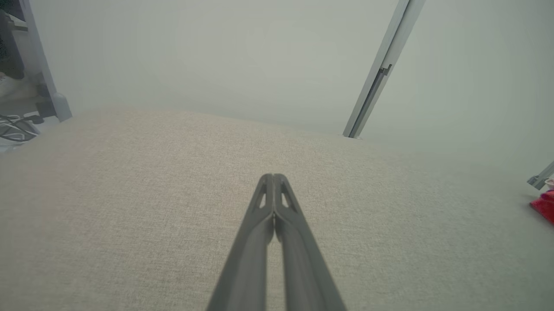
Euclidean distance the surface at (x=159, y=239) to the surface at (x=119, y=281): 44 mm
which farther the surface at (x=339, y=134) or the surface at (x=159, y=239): the surface at (x=339, y=134)
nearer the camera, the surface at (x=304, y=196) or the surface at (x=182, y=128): the surface at (x=304, y=196)
